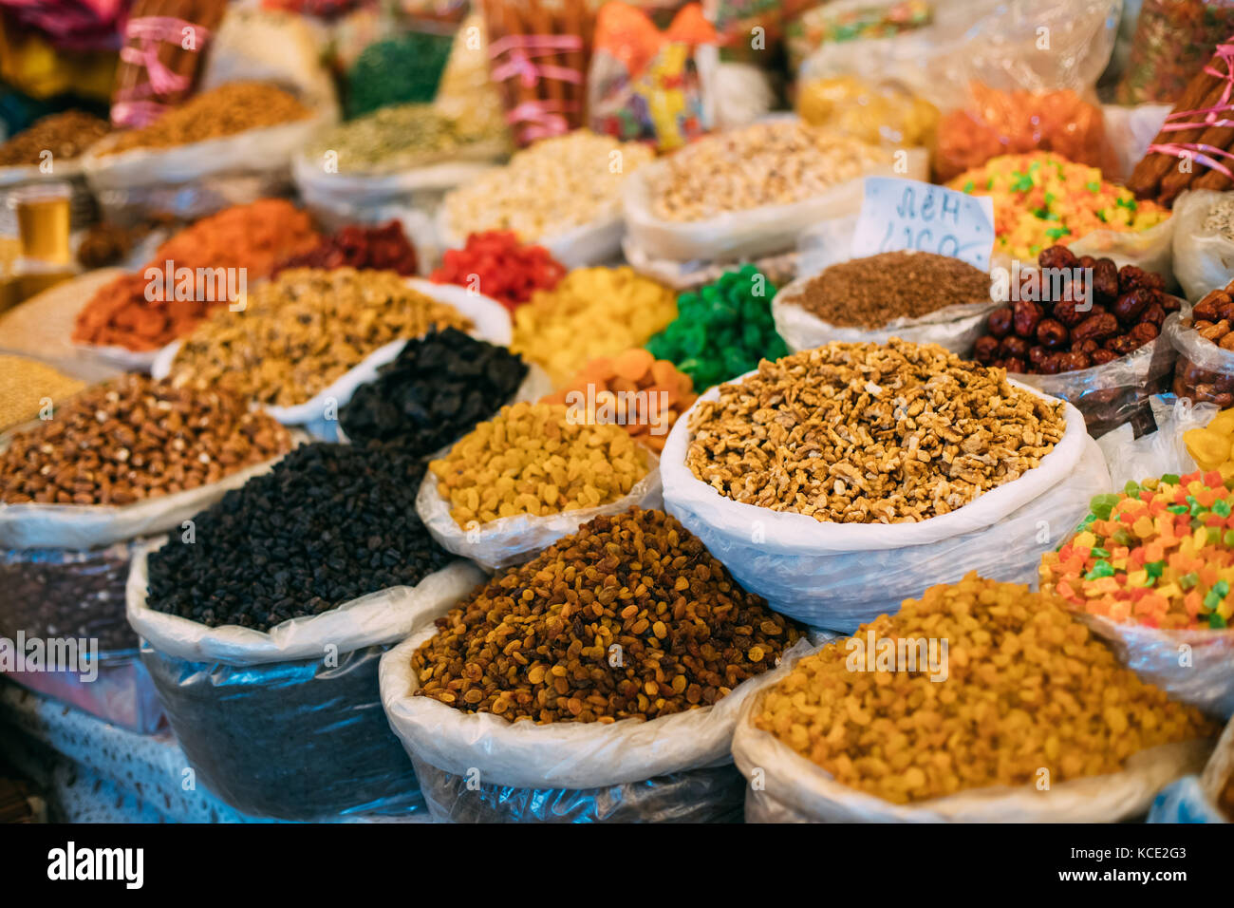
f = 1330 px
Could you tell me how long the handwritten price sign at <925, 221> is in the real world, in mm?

160 millimetres

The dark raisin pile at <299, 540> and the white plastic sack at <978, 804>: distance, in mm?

771 millimetres

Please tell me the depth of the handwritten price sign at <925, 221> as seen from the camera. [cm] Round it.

160 centimetres

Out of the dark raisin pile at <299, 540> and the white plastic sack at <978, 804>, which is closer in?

the white plastic sack

